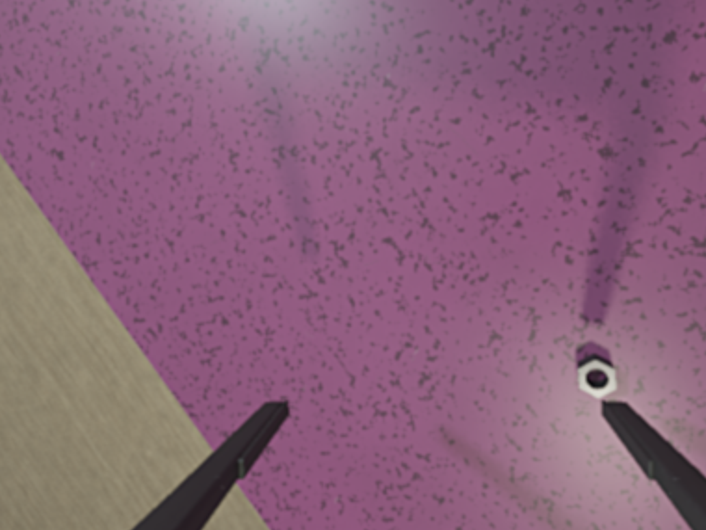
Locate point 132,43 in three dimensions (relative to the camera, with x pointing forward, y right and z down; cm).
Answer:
(21.6, -9.8, -10.6)

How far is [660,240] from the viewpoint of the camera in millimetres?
135

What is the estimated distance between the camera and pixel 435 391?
18.9cm

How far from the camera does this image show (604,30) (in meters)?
0.126

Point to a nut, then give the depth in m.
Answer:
(597, 385), 0.154 m

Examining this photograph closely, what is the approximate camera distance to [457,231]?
0.167 m

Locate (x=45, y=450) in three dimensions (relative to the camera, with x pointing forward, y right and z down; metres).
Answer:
(1.963, -1.080, 0.658)

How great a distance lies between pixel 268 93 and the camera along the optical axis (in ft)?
0.625

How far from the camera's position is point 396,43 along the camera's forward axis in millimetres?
160

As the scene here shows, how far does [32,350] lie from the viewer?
186.6 cm

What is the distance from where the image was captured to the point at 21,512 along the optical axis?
211.2 cm

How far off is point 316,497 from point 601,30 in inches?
9.42
